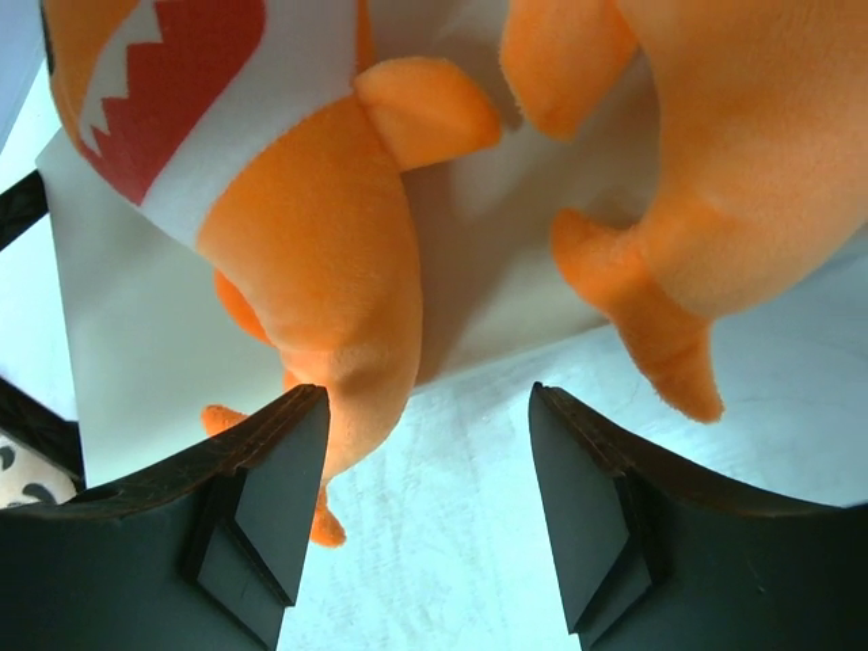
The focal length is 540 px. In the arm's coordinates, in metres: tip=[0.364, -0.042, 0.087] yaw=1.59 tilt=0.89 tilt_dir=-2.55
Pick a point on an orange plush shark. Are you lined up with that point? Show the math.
Orange plush shark: pixel (246, 121)
Where the gripper would land, going straight down: (534, 345)
Offset right in the picture ≈ -0.040 m
Offset up in the picture ≈ 0.073 m
Picture right, in the arm's axes = (cos(yaw), sin(yaw)) = (cos(1.59), sin(1.59)) = (-0.019, 1.000)
Picture up, in the arm's axes = (-sin(yaw), cos(yaw)) = (-1.000, -0.019)
Move = offset right * picture right + offset up * picture up = -0.040 * (-0.019, 1.000) + 0.073 * (-1.000, -0.019) = (-0.072, -0.041) m
Goal = tip + move = (0.364, -0.042) + (-0.072, -0.041) = (0.292, -0.083) m
Length of the move = sqrt((-0.072)^2 + (-0.041)^2) = 0.083 m
Lined up (within 0.02 m)? 0.083 >= 0.02, so no
